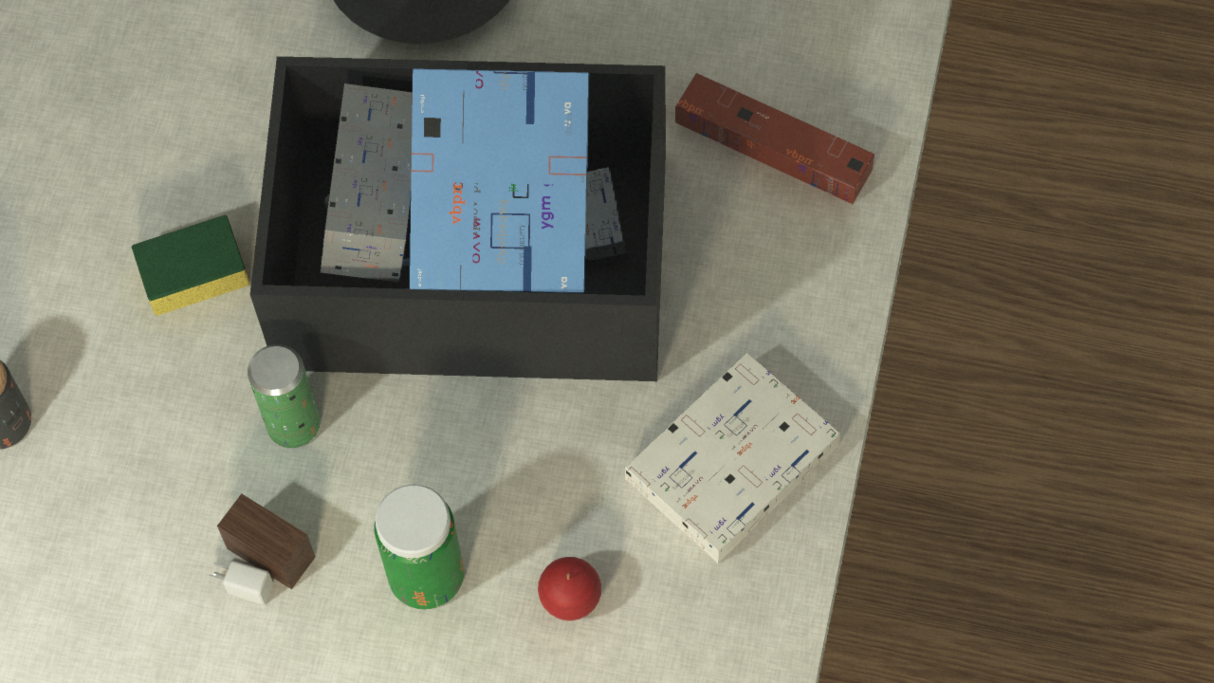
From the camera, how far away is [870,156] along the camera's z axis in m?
2.652

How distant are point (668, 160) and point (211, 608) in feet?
2.144

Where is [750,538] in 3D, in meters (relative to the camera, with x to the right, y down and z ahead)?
(0.138, 0.189, 2.517)

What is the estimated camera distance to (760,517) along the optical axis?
2509 mm

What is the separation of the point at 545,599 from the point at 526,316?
26.7cm

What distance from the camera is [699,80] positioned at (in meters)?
2.696

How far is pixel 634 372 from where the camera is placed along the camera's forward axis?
8.438 feet

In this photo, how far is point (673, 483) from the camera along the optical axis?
8.230ft

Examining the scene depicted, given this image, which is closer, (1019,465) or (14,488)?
(14,488)

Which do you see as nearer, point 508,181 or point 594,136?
point 508,181

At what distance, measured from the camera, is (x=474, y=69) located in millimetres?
2550

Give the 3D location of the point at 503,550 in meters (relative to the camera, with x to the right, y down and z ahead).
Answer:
(-0.100, 0.201, 2.517)

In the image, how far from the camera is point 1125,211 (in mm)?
3341

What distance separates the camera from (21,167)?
106.73 inches

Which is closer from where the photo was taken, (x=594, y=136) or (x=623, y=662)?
(x=623, y=662)

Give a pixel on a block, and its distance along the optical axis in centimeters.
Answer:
(266, 541), 246.1 centimeters

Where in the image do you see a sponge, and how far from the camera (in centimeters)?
(190, 265), 261.2 centimeters

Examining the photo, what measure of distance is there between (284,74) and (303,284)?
0.221m

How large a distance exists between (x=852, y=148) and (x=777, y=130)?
0.078 meters
